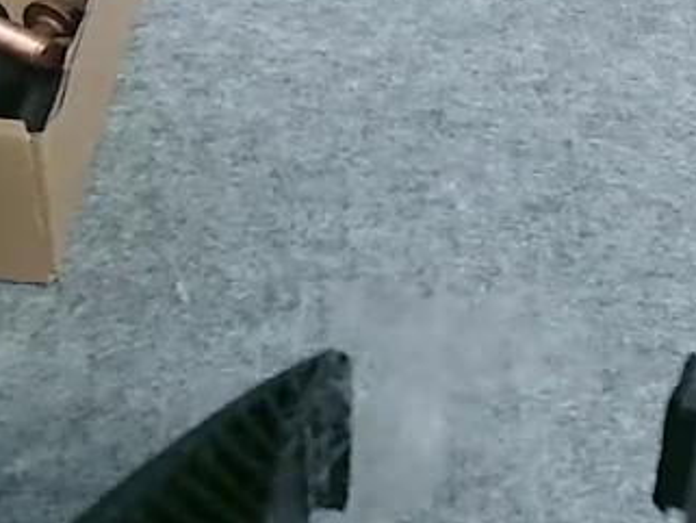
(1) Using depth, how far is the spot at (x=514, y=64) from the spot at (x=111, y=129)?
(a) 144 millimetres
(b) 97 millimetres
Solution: a
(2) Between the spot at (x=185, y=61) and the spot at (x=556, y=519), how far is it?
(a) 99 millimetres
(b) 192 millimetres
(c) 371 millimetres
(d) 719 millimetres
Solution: b
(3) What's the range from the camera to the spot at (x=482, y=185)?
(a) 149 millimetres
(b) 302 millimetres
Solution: b
